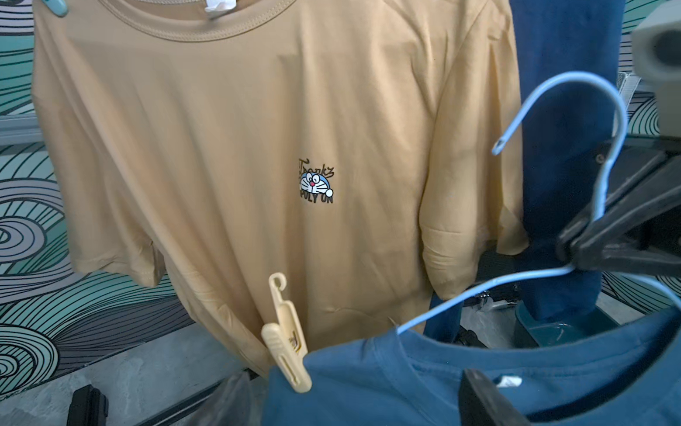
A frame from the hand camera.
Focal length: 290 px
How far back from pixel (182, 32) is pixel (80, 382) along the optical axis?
approx. 26.1 centimetres

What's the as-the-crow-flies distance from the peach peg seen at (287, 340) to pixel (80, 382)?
approx. 53.4 centimetres

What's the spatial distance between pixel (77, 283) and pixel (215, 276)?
approx. 32.9 centimetres

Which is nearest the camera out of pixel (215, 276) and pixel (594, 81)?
pixel (594, 81)

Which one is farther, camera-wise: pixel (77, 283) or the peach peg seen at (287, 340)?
pixel (77, 283)

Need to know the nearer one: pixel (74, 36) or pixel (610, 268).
pixel (610, 268)

